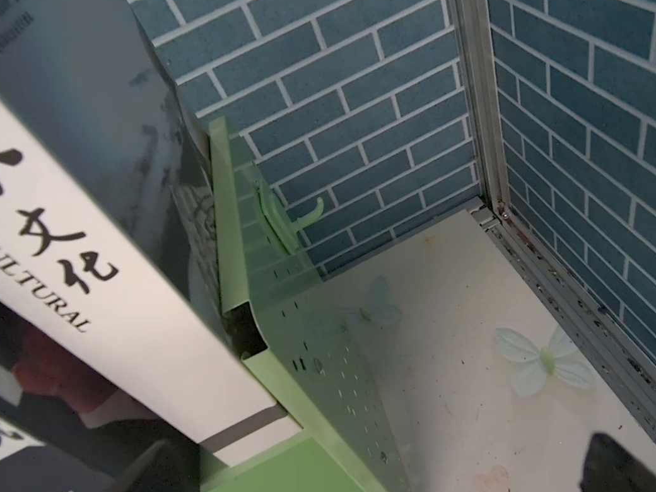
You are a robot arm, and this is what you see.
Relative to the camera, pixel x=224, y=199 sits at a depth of 24.0 cm.
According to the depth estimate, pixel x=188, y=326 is 16.7 cm from the camera.
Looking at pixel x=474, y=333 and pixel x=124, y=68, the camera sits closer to pixel x=124, y=68.
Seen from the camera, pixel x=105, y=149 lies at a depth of 15.0 cm.
